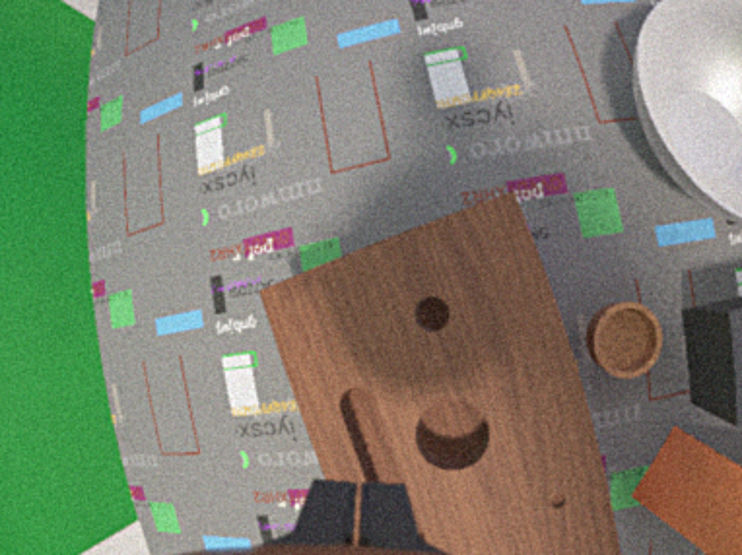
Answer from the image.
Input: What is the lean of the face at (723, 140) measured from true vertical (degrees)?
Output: 90 degrees.
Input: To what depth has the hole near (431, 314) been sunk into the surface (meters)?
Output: 0.017 m.
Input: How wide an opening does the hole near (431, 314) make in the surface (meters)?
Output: 0.016 m.
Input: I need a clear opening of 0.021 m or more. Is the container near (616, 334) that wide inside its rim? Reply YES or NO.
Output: YES.
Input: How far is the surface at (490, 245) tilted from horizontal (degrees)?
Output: 0 degrees.
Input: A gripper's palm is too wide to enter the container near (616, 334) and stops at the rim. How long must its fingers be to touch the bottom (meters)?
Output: 0.014 m.
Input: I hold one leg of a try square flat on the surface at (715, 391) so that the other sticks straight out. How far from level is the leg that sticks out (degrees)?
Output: 0 degrees.
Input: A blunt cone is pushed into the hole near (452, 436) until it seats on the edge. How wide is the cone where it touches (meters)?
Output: 0.035 m.
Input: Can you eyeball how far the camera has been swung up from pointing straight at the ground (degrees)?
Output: 13 degrees.
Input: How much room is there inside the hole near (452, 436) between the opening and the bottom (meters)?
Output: 0.025 m.
